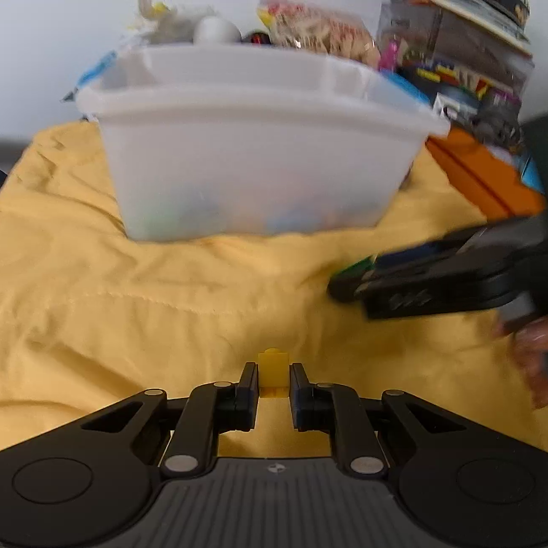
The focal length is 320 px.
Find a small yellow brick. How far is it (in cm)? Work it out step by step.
Location: (272, 371)
Endpoints: (273, 348), (273, 398)
Size in the image = 398 - 348 = 50 px
Actual size ≈ 2.3 cm
Distance from the camera = focal length · actual size / size in the image = 320 · 2.3 / 50 = 14.7 cm
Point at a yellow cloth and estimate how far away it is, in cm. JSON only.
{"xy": [84, 295], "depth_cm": 19.5}
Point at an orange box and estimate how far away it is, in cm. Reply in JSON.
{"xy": [484, 177], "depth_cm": 35.5}
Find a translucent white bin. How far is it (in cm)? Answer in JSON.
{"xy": [248, 160], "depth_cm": 19.6}
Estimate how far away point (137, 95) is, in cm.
12.9
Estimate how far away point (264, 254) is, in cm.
24.5
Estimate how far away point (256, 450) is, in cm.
15.6
